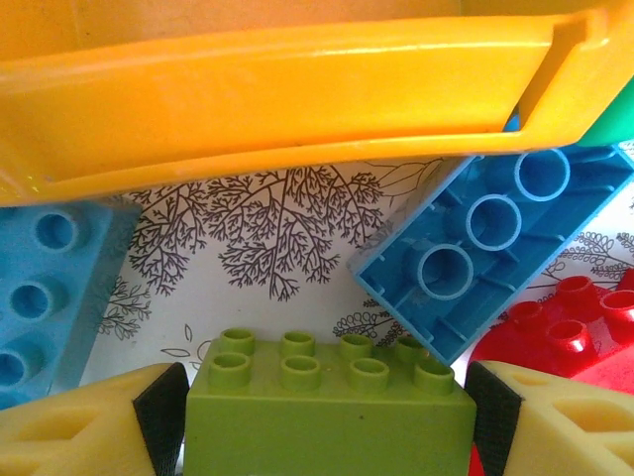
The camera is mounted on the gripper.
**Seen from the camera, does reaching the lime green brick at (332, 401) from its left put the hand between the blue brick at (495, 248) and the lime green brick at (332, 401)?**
no

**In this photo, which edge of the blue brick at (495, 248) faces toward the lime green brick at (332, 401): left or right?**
left

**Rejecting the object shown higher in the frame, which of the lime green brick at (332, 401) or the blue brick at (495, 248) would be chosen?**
the lime green brick

